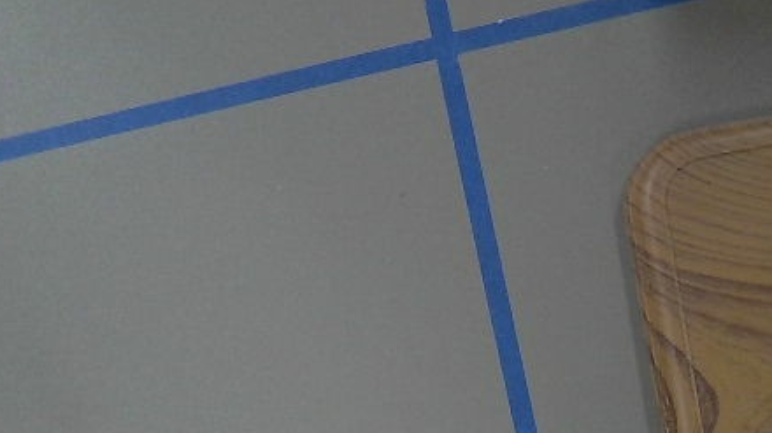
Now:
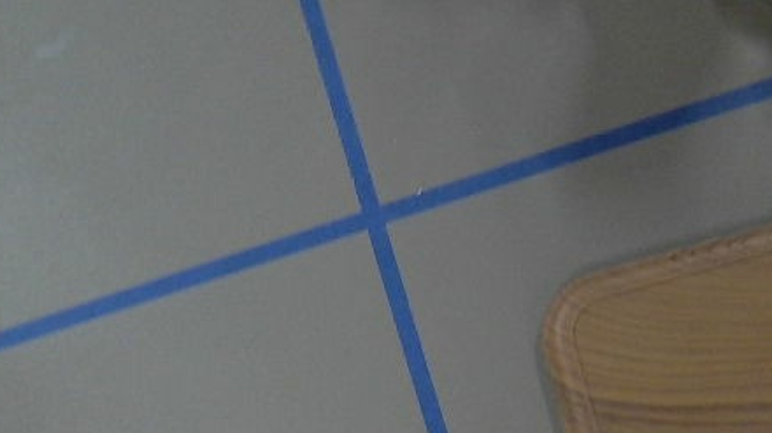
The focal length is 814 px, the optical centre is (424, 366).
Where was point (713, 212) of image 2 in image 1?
out of view
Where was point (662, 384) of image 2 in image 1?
[758, 260]
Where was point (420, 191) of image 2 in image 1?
[502, 19]
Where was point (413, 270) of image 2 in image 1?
[486, 110]
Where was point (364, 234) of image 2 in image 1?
[431, 64]
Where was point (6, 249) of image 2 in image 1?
[16, 47]
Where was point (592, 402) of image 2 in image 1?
[678, 273]
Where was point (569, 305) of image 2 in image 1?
[663, 162]
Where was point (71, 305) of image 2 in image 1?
[89, 119]
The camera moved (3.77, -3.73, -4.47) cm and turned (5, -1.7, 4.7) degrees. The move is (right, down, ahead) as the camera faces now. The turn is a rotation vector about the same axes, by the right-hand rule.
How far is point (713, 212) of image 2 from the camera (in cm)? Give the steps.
Match in image 1: out of view, so can't triangulate
Estimated depth ≈ 41.8 cm
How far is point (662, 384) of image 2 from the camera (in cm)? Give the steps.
Match in image 1: (758, 260)
Lens distortion: small
Corrected for the turn = (758, 260) rotated by (-5, 1.7, -4.7) degrees = (776, 303)
Shift in x = 776 - 662 = 114 px
Pixels from centre = 776 - 424 = 352 px
Depth = (focal length · move right - pixels from centre · move ahead) / shift = (814 · 3.77 - 352 · (-4.47)) / 114 = (3068.78 - (-1573.44)) / 114 = 4642.22 / 114 = 40.7 cm
